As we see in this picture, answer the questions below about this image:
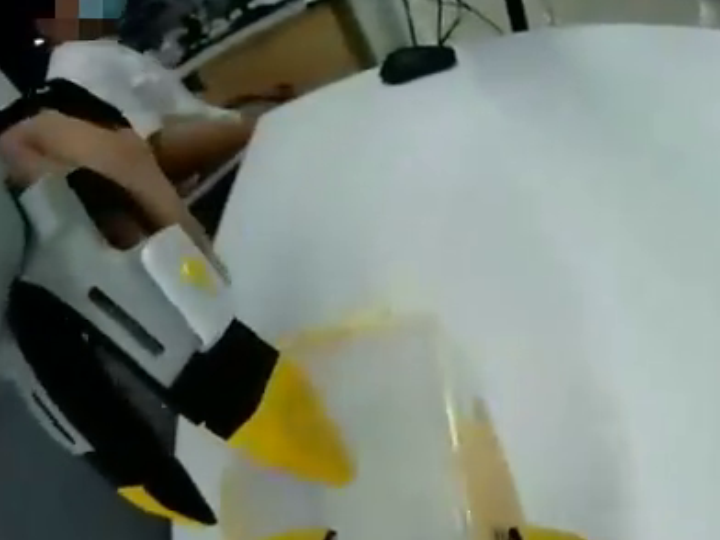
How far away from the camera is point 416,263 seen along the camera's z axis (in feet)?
0.899

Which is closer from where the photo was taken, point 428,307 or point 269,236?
point 428,307

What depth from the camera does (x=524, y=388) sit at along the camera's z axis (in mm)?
192

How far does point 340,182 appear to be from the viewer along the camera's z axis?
371 mm

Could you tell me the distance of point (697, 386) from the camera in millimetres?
146

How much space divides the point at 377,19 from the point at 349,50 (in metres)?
0.252

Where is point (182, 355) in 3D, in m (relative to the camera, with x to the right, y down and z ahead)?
(-0.048, 0.020, 0.095)

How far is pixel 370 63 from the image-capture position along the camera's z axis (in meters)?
1.733

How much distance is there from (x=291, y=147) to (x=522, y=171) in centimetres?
28.4

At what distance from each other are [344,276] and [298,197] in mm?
130

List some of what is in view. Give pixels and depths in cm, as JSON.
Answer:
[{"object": "container", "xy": [384, 500], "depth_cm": 18.9}]

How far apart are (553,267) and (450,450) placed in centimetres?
13.2

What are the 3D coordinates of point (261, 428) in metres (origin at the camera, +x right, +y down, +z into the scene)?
(-0.029, 0.044, 0.103)

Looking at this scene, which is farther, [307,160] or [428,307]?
[307,160]

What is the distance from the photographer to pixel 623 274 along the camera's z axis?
0.667ft

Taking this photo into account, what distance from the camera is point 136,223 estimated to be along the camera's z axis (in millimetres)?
108

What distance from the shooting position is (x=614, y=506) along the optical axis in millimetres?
135

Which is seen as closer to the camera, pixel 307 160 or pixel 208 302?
pixel 208 302
